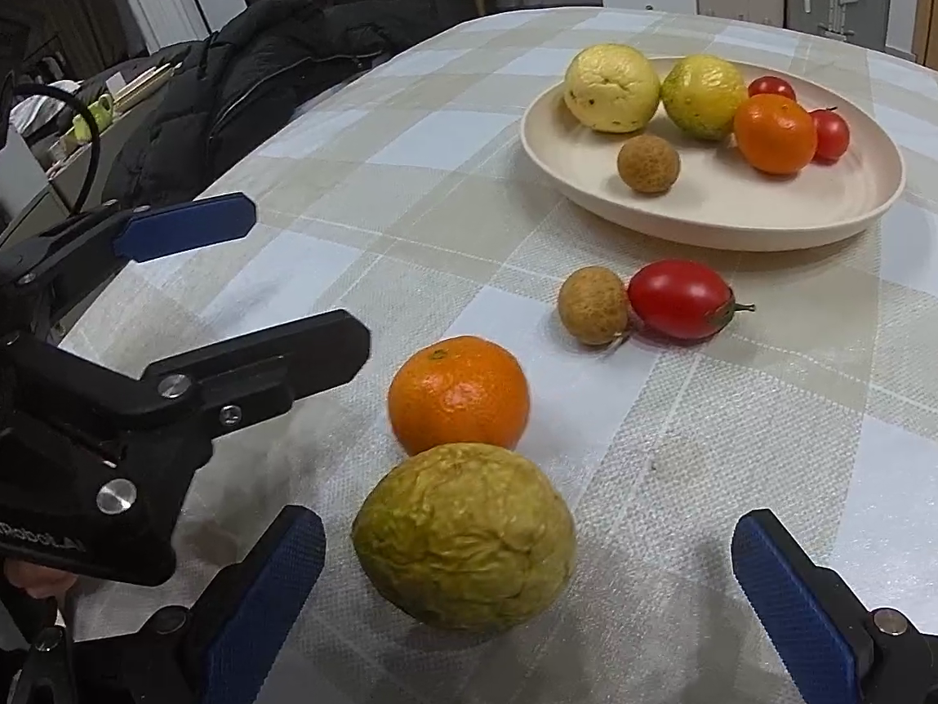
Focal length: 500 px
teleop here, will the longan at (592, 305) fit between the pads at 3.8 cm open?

yes

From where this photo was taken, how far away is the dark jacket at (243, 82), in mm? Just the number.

587

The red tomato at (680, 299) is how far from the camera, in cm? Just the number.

15.8

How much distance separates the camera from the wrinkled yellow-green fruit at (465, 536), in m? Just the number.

0.096

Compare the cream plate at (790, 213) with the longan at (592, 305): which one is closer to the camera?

longan

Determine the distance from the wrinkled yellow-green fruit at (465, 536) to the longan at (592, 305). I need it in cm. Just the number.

9.3

